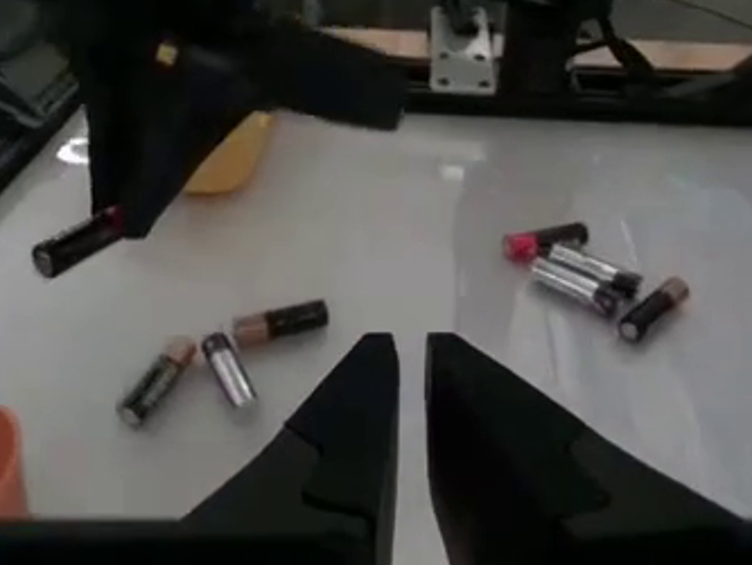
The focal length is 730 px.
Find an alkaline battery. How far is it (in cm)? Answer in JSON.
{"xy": [665, 299], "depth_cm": 37.6}
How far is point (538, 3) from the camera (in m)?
0.528
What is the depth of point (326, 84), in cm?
23.5
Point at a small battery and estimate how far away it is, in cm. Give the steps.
Position in the image: (554, 276)
Edge pixels: (534, 264), (616, 307)
Span in the image = √((616 − 534)² + (307 − 264)²) = 93 px
Actual span ≈ 4.9 cm
Distance from the camera = focal length × actual span / span in the image = 730 × 4.9 / 93 = 38.5 cm
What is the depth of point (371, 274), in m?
0.412
